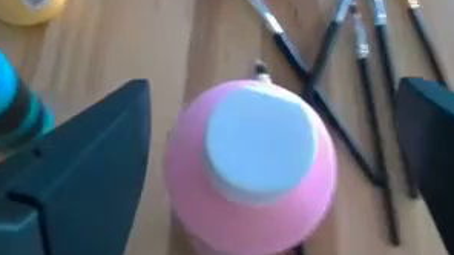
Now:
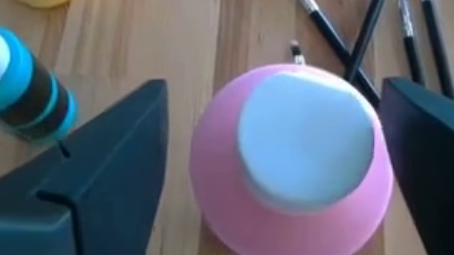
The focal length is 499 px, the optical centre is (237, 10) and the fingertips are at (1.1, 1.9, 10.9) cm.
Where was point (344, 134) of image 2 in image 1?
[294, 138]
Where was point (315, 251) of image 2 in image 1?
[269, 237]
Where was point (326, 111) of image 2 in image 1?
[281, 120]
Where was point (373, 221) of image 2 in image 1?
[319, 211]
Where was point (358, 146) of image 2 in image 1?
[304, 148]
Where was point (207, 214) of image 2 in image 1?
[177, 207]
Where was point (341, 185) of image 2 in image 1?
[291, 179]
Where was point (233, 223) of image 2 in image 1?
[199, 213]
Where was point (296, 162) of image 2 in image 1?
[253, 160]
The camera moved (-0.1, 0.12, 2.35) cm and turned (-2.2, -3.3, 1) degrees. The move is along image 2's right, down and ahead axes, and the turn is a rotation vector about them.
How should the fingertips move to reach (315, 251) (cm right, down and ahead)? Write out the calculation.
Match in image 1: (269, 237)
Lens distortion: small
Corrected for the turn = (269, 237) rotated by (2.2, 3.3, -1) degrees = (301, 215)
Parallax in y = 215 − 251 = -36 px
Pixels from centre = 215 − 10 = 205 px
Depth = (focal length × move down − pixels from centre × move ahead) ÷ parallax = (499 × 0.12 − 205 × 2.35) ÷ (-36) = (59.88 − 481.75) ÷ (-36) = -421.87 ÷ (-36) = 11.7 cm
Right of the camera = (x − centre x) × depth ÷ focal length = (315 − 237) × 11.7 ÷ 499 = 1.8 cm
Down from the camera = (y − centre y) × depth ÷ focal length = (251 − 10) × 11.7 ÷ 499 = 5.7 cm
Offset = (right, down, depth) − fingertips = (1.8, 5.7, 11.7) − (1.1, 1.9, 10.9) = (0.7, 3.8, 0.8) cm
Between the fingers? no
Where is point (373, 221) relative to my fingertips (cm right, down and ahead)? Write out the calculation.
Match in image 1: (319, 211)
Lens distortion: small
Corrected for the turn = (319, 211) rotated by (2.2, 3.3, -1) degrees = (351, 189)
Parallax in y = 189 − 221 = -32 px
Pixels from centre = 189 − 10 = 179 px
Depth = (focal length × move down − pixels from centre × move ahead) ÷ parallax = (499 × 0.12 − 179 × 2.35) ÷ (-32) = (59.88 − 420.65) ÷ (-32) = -360.77 ÷ (-32) = 11.3 cm
Right of the camera = (x − centre x) × depth ÷ focal length = (373 − 237) × 11.3 ÷ 499 = 3.1 cm
Down from the camera = (y − centre y) × depth ÷ focal length = (221 − 10) × 11.3 ÷ 499 = 4.8 cm
Offset = (right, down, depth) − fingertips = (3.1, 4.8, 11.3) − (1.1, 1.9, 10.9) = (2.0, 2.9, 0.4) cm
Between the fingers? no
